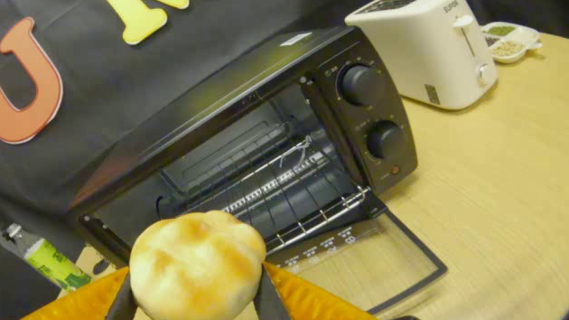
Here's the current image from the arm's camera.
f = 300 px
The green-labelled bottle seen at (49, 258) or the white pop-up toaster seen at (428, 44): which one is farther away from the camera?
The green-labelled bottle.
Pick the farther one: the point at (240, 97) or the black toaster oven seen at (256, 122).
The black toaster oven seen at (256, 122).
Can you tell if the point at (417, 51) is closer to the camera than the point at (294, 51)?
No.
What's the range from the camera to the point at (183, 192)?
About 44.1 centimeters.
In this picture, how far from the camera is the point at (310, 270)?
About 28.2 centimeters.
